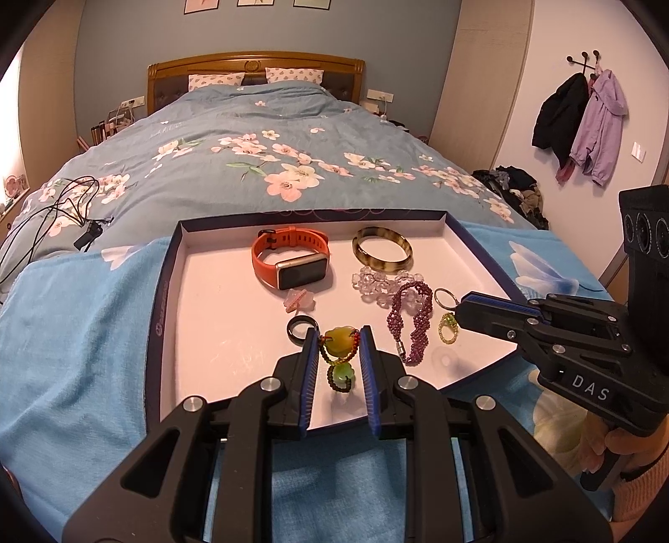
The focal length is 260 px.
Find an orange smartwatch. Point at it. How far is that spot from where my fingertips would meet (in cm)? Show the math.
Where the fingertips would meet: at (337, 336), depth ~ 13.1 cm
Orange smartwatch: at (303, 270), depth ~ 19.6 cm
Forward = object depth - fingertip depth = 19.6 - 13.1 = 6.5 cm
Right of the fingertips ~ -2.6 cm
Down from the fingertips ~ -3.4 cm
Straight-line distance = sqrt(forward**2 + right**2 + down**2) = sqrt(6.5**2 + (-2.6)**2 + (-3.4)**2) = 7.8 cm
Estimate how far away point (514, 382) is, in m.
0.162
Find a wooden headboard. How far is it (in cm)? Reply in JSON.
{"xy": [342, 74], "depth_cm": 163.5}
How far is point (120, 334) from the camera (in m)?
0.137
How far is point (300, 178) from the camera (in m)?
0.477
